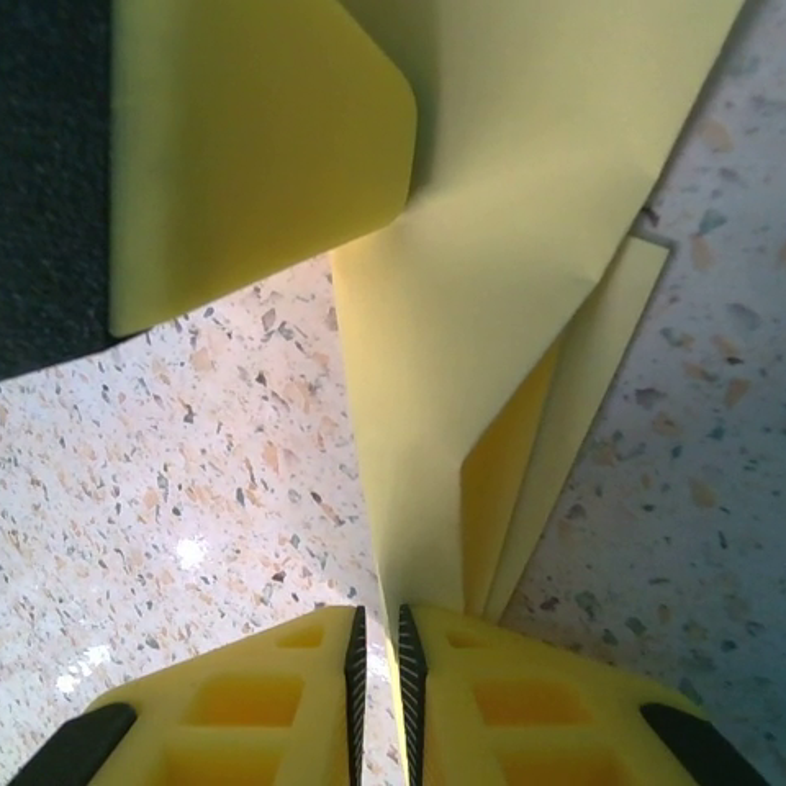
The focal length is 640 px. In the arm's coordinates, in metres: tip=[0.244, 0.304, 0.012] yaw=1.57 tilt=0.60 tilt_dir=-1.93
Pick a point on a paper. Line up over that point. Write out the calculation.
Paper: at (555, 105)
Spot straight below the gripper: (397, 624)
Offset right in the image ≈ 0.021 m
Offset up in the image ≈ 0.070 m
Image right, in the arm's axes = (cos(yaw), sin(yaw)) = (cos(1.57), sin(1.57)) = (0.001, 1.000)
Image up, in the arm's axes = (-sin(yaw), cos(yaw)) = (-1.000, 0.001)
Move = offset right * image right + offset up * image up = 0.021 * (0.001, 1.000) + 0.070 * (-1.000, 0.001) = (-0.070, 0.021) m
New position = tip + move = (0.244, 0.304) + (-0.070, 0.021) = (0.174, 0.325) m
Length of the move = sqrt((-0.070)^2 + 0.021^2) = 0.073 m
Lined up before the move (within 0.02 m)? 0.073 >= 0.02, so no
